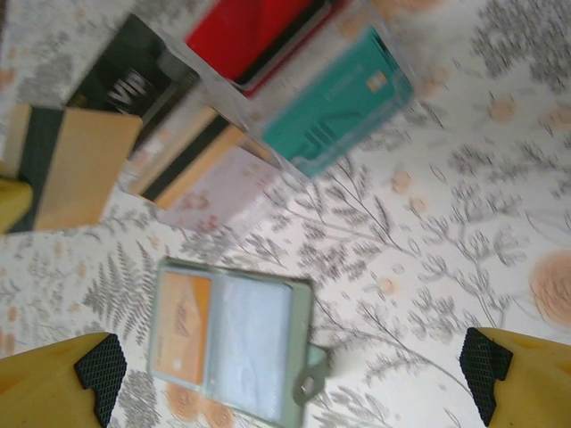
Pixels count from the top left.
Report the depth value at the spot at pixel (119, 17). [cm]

40.3 centimeters

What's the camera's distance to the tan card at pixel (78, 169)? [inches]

6.9 inches

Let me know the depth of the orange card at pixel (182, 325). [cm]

29.3 centimeters

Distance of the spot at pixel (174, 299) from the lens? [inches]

11.8 inches

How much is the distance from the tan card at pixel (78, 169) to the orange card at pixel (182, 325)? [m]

0.167 meters

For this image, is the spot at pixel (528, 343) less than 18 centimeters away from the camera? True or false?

True

